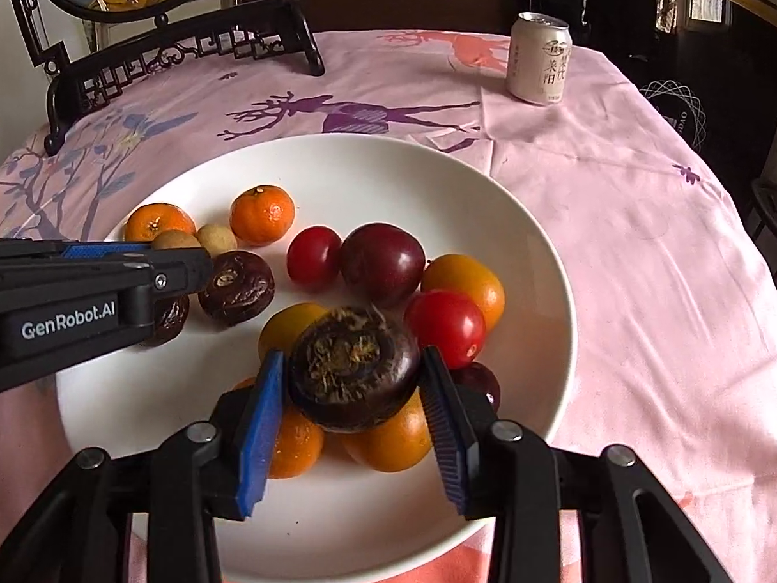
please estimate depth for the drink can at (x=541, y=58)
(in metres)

0.316

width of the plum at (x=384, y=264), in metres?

0.040

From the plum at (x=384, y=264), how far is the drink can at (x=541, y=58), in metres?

0.296

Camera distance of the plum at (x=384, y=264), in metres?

0.173

